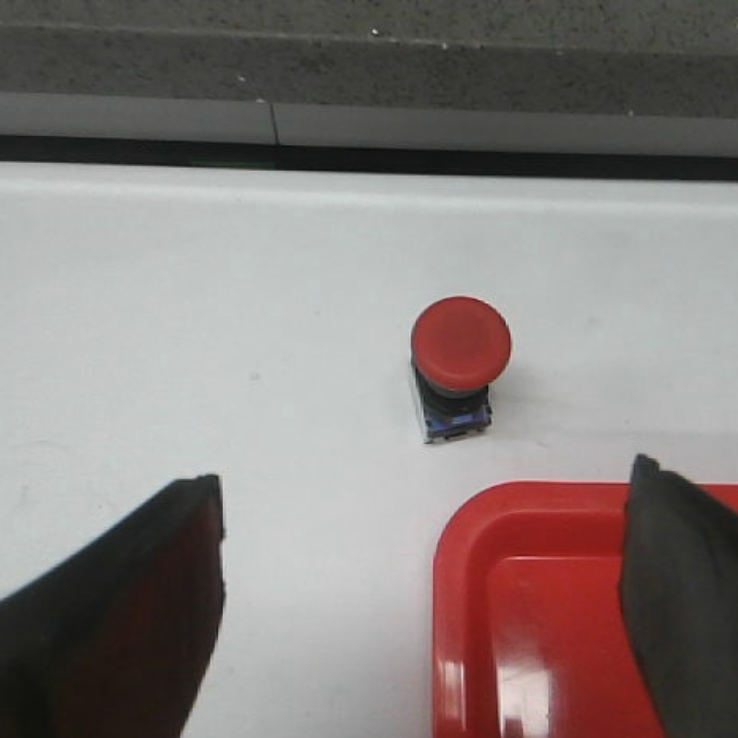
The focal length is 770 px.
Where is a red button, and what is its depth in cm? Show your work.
Location: (460, 340)
Endpoints: (426, 309), (495, 379)
Size in the image = sqrt((495 - 426)**2 + (379 - 309)**2) = 98 px
True size ~ 3.8 cm
Distance from the camera = focal length * true size / size in the image = 770 * 3.8 / 98 = 29.9 cm
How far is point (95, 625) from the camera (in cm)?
7.5
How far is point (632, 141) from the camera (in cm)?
39.8
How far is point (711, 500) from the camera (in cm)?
9.9
